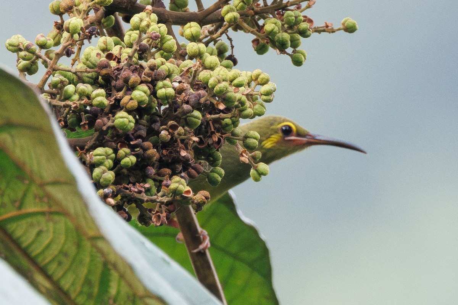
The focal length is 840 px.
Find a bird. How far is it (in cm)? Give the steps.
Pixel: (270, 149)
Edges: (189, 183), (345, 141)
Span in the image = sqrt((345 - 189)**2 + (183 - 141)**2) = 162 px
Physical span ~ 8.0 cm
Distance from the camera = focal length * physical span / span in the image = 840 * 8.0 / 162 = 41.5 cm
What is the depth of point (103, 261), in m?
0.21
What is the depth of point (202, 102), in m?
0.27
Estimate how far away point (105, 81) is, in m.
0.26
